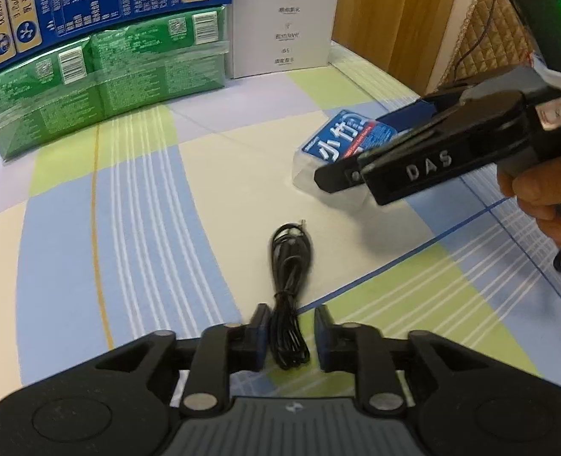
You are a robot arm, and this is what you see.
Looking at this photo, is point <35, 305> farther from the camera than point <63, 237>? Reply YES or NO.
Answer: NO
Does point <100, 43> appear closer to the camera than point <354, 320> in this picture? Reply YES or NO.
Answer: NO
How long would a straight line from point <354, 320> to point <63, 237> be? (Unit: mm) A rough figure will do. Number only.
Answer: 201
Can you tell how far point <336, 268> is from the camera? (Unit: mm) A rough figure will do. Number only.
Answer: 188
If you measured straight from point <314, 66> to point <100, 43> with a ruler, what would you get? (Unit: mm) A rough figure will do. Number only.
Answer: 259
